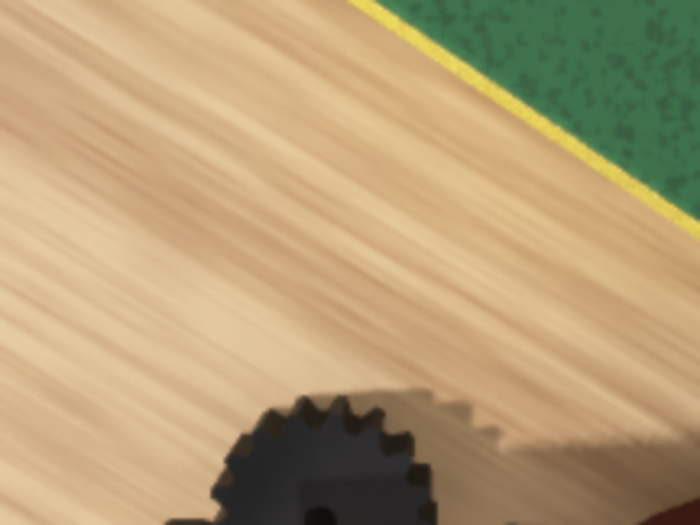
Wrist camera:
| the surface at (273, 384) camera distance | 17 centimetres |
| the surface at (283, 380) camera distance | 17 centimetres |
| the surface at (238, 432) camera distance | 17 centimetres |
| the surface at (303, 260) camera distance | 16 centimetres |
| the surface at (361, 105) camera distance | 16 centimetres |
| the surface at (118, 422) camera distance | 18 centimetres |
